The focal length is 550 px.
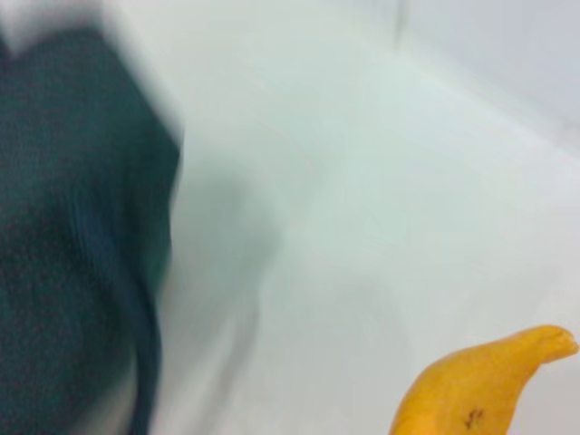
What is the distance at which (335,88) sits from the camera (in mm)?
422

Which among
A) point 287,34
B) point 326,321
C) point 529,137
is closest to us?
point 326,321

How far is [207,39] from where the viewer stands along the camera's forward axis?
46.6 centimetres

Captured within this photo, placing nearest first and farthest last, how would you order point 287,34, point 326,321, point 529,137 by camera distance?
point 326,321 → point 529,137 → point 287,34

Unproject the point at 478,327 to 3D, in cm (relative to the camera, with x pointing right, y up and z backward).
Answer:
(10.2, -6.1, -31.1)

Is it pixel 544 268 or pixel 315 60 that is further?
pixel 315 60

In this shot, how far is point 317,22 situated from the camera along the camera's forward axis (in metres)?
0.463

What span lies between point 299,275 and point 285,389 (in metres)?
0.071

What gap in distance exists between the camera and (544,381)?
0.952 ft

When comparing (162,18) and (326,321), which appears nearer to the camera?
(326,321)

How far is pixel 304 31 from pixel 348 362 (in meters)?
0.283

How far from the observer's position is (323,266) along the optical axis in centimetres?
34.1

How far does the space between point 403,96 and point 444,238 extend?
0.124m

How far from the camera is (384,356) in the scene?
0.306 meters

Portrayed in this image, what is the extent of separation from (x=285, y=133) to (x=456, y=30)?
13.6 cm

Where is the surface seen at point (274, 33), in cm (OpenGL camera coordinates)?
(-1.8, 15.5, -46.1)

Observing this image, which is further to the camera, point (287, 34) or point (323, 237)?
point (287, 34)

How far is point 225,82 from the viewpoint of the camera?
437 mm

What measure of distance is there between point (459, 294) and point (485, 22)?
0.173m

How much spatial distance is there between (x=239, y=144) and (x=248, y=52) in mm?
98

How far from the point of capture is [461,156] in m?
0.379

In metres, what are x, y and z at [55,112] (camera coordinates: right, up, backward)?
(-0.089, 0.040, -0.205)

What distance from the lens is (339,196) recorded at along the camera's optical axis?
370mm
